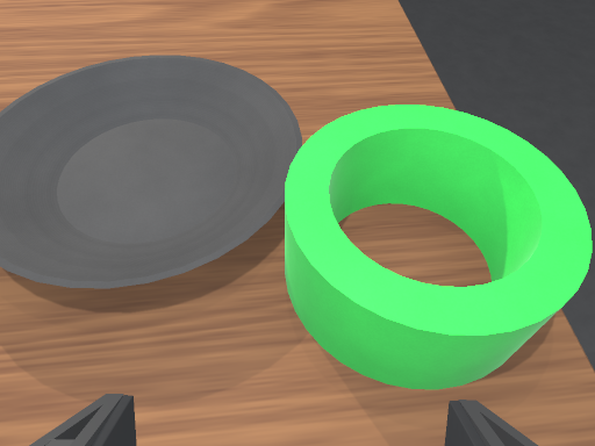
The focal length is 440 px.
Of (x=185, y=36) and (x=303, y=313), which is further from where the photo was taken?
(x=185, y=36)

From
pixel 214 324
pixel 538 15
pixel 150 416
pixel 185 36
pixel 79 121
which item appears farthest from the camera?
pixel 538 15

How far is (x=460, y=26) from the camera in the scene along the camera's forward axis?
74.72 inches

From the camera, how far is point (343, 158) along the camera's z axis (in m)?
0.176

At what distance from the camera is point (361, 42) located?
1.039 ft

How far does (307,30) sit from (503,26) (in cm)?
194.5

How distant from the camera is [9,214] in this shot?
19.4 centimetres

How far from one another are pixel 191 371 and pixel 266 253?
60 millimetres

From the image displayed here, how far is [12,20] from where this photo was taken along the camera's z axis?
0.326 metres

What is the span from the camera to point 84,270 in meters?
0.173

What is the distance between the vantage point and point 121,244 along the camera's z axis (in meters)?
0.197

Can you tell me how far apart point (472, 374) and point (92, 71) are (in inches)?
9.62

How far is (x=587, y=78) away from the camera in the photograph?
1.670 m

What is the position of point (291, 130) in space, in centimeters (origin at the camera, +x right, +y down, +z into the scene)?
(-0.3, -4.6, 22.0)

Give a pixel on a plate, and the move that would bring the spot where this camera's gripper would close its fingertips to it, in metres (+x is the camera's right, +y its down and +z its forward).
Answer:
[140,170], offset (-0.080, -0.071, 0.131)

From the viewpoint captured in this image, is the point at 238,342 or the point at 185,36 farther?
the point at 185,36

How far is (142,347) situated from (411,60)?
0.819ft

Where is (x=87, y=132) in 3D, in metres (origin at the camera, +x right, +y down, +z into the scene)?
(-0.115, -0.049, 0.241)
